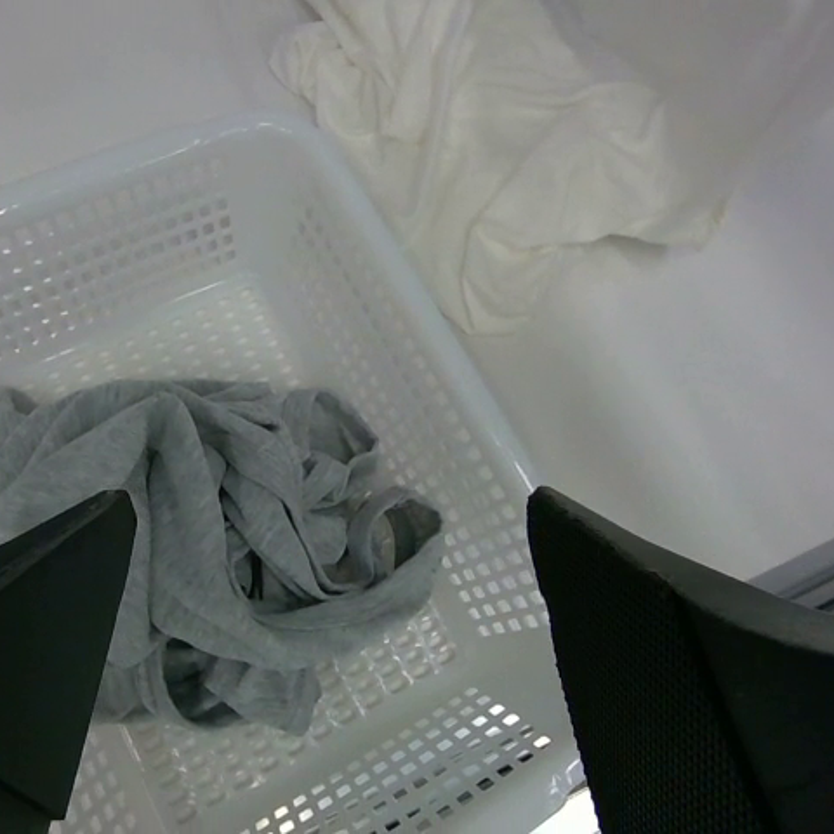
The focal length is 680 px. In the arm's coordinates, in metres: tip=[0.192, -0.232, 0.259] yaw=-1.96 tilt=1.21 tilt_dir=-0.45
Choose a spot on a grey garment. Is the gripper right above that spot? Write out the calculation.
Grey garment: at (270, 563)
Spot straight below the gripper: (274, 580)
Gap right in the picture: about -0.002 m
Gap up in the picture: about 0.007 m
Picture right, in the arm's axes = (cos(yaw), sin(yaw)) = (cos(-1.96), sin(-1.96)) = (-0.379, -0.925)
Picture up, in the arm's axes = (-sin(yaw), cos(yaw)) = (0.925, -0.379)
Move = gap right * picture right + gap up * picture up = -0.002 * (-0.379, -0.925) + 0.007 * (0.925, -0.379) = (0.007, -0.001) m
New position = tip + move = (0.192, -0.232) + (0.007, -0.001) = (0.199, -0.233) m
Distance to move = sqrt(0.007^2 + (-0.001)^2) = 0.007 m
Lined up (within 0.02 m)? 0.007 < 0.02, so yes
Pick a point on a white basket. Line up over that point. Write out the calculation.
White basket: at (225, 251)
Spot straight below the gripper: (274, 580)
Gap right in the picture: about -0.031 m
Gap up in the picture: about 0.192 m
Picture right, in the arm's axes = (cos(yaw), sin(yaw)) = (cos(-1.96), sin(-1.96)) = (-0.379, -0.925)
Picture up, in the arm's axes = (-sin(yaw), cos(yaw)) = (0.925, -0.379)
Move = gap right * picture right + gap up * picture up = -0.031 * (-0.379, -0.925) + 0.192 * (0.925, -0.379) = (0.189, -0.044) m
New position = tip + move = (0.192, -0.232) + (0.189, -0.044) = (0.381, -0.276) m
Distance to move = sqrt(0.189^2 + (-0.044)^2) = 0.194 m
Lined up already (within 0.02 m)? 0.194 >= 0.02, so no
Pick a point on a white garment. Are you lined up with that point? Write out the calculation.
White garment: at (513, 143)
Spot straight below the gripper: (274, 580)
Gap right in the picture: about 0.153 m
Gap up in the picture: about 0.286 m
Picture right, in the arm's axes = (cos(yaw), sin(yaw)) = (cos(-1.96), sin(-1.96)) = (-0.379, -0.925)
Picture up, in the arm's axes = (-sin(yaw), cos(yaw)) = (0.925, -0.379)
Move = gap right * picture right + gap up * picture up = 0.153 * (-0.379, -0.925) + 0.286 * (0.925, -0.379) = (0.207, -0.250) m
New position = tip + move = (0.192, -0.232) + (0.207, -0.250) = (0.399, -0.482) m
Distance to move = sqrt(0.207^2 + (-0.250)^2) = 0.325 m
Lined up (within 0.02 m)? 0.325 >= 0.02, so no
